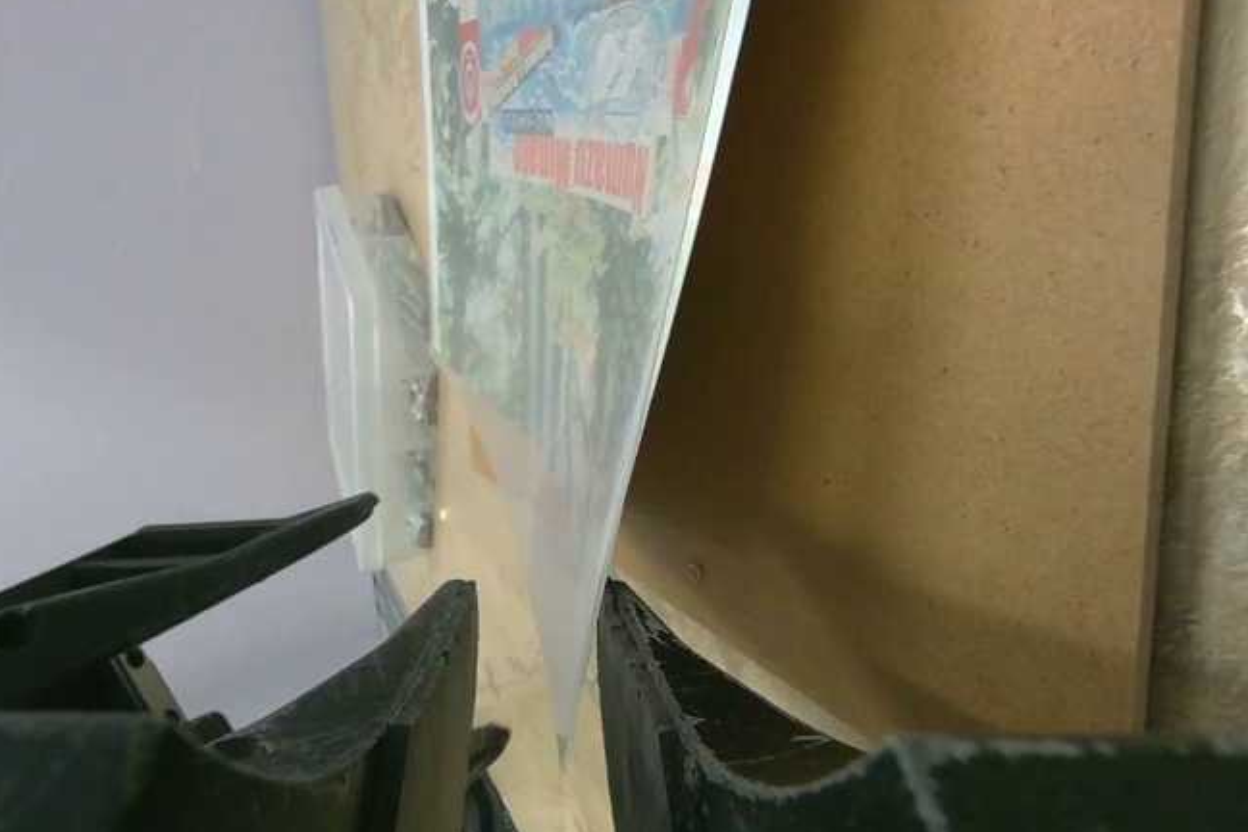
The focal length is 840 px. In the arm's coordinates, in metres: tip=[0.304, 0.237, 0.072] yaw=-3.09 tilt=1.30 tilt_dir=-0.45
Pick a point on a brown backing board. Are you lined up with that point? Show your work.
Brown backing board: at (898, 470)
Going straight down, the gripper lands at: (780, 560)
Offset right in the image ≈ 0.028 m
Offset up in the image ≈ 0.029 m
Image right, in the arm's axes = (cos(yaw), sin(yaw)) = (cos(-3.09), sin(-3.09)) = (-0.999, -0.052)
Image up, in the arm's axes = (-sin(yaw), cos(yaw)) = (0.052, -0.999)
Move = offset right × image right + offset up × image up = 0.028 × (-0.999, -0.052) + 0.029 × (0.052, -0.999) = (-0.026, -0.030) m
New position = tip + move = (0.304, 0.237) + (-0.026, -0.030) = (0.278, 0.207) m
Distance to move = √((-0.026)² + (-0.030)²) = 0.040 m
Lined up (within 0.02 m)? 0.040 ≥ 0.02, so no
